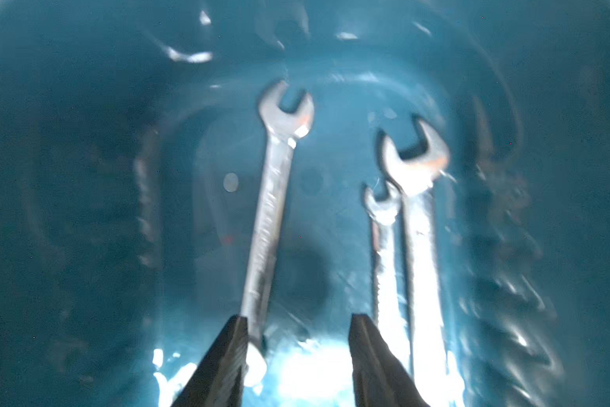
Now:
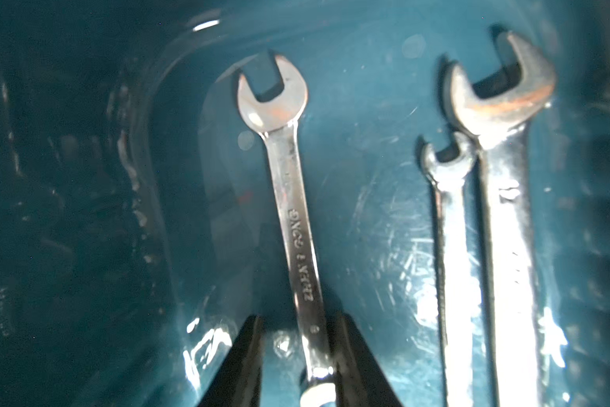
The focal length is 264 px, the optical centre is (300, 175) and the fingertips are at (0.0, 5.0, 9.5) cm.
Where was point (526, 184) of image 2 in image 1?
[434, 224]
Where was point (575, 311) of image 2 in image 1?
[466, 322]
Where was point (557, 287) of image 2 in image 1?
[454, 303]
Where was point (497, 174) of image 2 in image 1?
[414, 214]
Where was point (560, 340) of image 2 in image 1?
[457, 346]
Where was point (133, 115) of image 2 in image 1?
[151, 146]
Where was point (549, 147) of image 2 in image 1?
[447, 199]
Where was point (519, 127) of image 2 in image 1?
[427, 182]
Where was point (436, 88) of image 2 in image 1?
[375, 151]
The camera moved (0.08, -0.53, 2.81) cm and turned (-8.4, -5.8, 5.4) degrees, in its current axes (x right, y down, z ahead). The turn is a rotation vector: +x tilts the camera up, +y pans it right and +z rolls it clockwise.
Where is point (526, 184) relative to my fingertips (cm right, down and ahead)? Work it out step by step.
Same point in image 1: (434, 224)
Lens distortion: small
With the camera's turn undone = (434, 224) rotated by (8.4, 5.8, -5.4) degrees = (470, 172)
Disparity in x = 470 − 526 = -56 px
Pixels from centre = 470 − 300 = 170 px
Depth = (focal length × move right − pixels from centre × move ahead) / disparity = (264 × 0.08 − 170 × 2.81) / (-56) = (21.12 − 477.7) / (-56) = -456.58 / (-56) = 8.2 cm
Right of the camera = (x − centre x) × depth / focal length = (526 − 300) × 8.2 / 264 = 7.0 cm
Down from the camera = (y − centre y) × depth / focal length = (184 − 175) × 8.2 / 264 = 0.3 cm
Offset = (right, down, depth) − fingertips = (7.0, 0.3, 8.2) − (0.0, 5.0, 9.5) = (7.0, -4.7, -1.3) cm
Between the fingers? no
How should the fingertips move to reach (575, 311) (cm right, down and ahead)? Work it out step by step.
Same point in image 1: (466, 322)
Lens distortion: small
With the camera's turn undone = (466, 322) rotated by (8.4, 5.8, -5.4) degrees = (505, 266)
Disparity in x = 505 − 575 = -70 px
Pixels from centre = 505 − 300 = 205 px
Depth = (focal length × move right − pixels from centre × move ahead) / disparity = (264 × 0.08 − 205 × 2.81) / (-70) = (21.12 − 576.05) / (-70) = -554.93 / (-70) = 7.9 cm
Right of the camera ≈ 8.3 cm
Down from the camera ≈ 3.8 cm
Offset = (right, down, depth) − fingertips = (8.3, 3.8, 7.9) − (0.0, 5.0, 9.5) = (8.3, -1.2, -1.6) cm
Between the fingers? no
